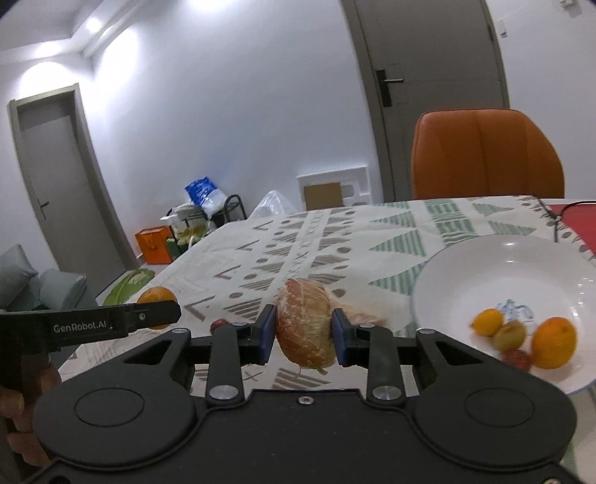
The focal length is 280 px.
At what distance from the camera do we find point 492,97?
1.197 m

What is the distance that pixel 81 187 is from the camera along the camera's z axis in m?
1.953

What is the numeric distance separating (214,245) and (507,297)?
49.9cm

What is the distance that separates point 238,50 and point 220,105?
424 mm

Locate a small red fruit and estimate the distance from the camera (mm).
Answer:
(518,359), 143 mm

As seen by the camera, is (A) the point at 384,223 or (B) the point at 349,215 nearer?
(A) the point at 384,223

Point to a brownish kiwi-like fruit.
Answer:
(509, 335)

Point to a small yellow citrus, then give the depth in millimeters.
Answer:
(487,321), 183 millimeters

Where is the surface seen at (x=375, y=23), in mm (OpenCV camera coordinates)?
(402, -1296, 1195)

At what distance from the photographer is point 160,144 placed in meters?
1.970

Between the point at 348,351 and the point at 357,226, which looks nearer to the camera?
the point at 348,351

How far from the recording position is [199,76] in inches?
63.79

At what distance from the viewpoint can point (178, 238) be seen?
212.5cm

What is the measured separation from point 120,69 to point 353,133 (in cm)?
215.7

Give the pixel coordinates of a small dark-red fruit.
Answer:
(218, 324)

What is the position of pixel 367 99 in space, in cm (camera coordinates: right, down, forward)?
(35.9, -86.0, 145.2)

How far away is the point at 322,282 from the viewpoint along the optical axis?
0.329 m

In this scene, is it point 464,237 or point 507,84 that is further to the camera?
point 507,84

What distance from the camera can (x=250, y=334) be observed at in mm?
100

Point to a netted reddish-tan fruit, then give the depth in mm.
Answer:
[303,321], 121 mm

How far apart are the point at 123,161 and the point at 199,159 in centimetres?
96.4

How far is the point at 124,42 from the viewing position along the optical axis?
61.23 inches

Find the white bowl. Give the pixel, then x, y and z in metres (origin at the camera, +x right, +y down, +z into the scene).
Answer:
(465, 267), at (0.164, 0.022, 0.254)
